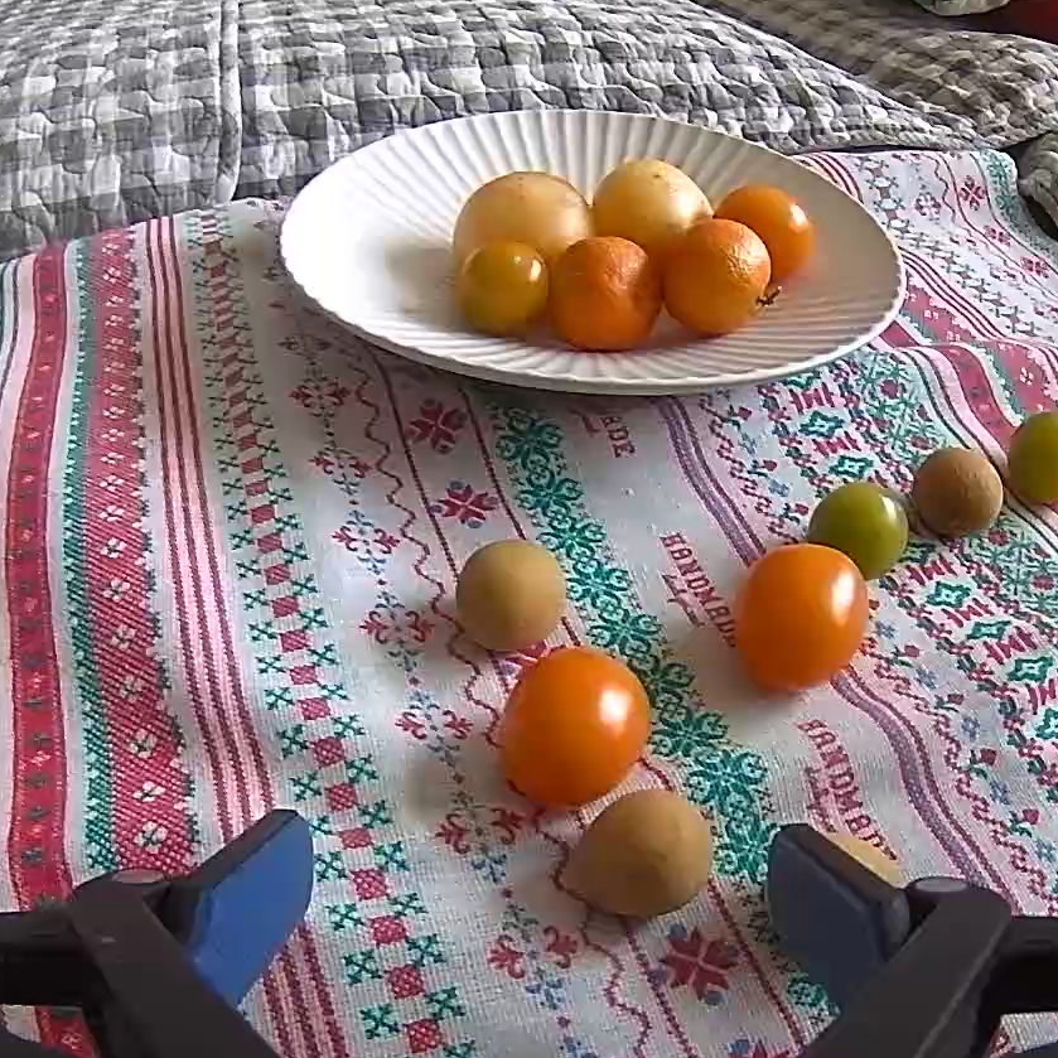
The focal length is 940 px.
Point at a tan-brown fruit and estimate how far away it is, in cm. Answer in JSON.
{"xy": [641, 853], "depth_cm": 17.6}
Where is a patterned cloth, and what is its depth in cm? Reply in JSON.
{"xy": [61, 559], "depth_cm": 22.9}
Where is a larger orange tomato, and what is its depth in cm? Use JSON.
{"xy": [801, 617], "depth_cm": 21.1}
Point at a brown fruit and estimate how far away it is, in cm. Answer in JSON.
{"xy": [959, 491], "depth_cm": 25.3}
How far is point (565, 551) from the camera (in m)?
0.254
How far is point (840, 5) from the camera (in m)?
0.570
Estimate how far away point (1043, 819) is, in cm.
20.0
